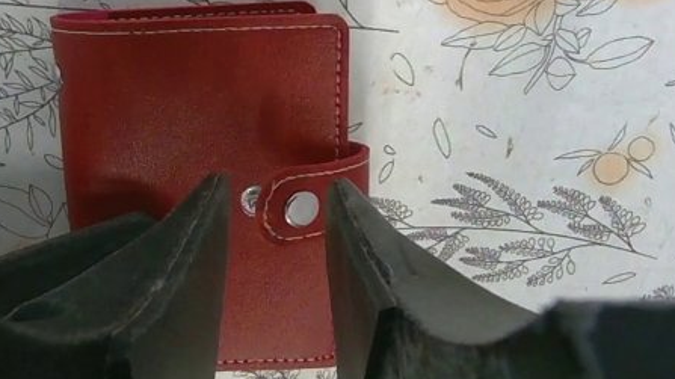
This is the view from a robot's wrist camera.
Say whether the red card holder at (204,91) is less than 8 cm from the pincer tips. Answer yes or no.

Yes.

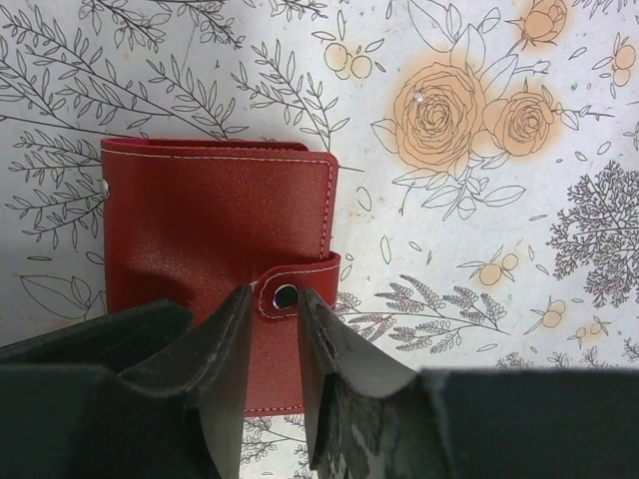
Say whether the red card holder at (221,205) is less than 2 cm from the pincer tips. Answer yes or no.

No.

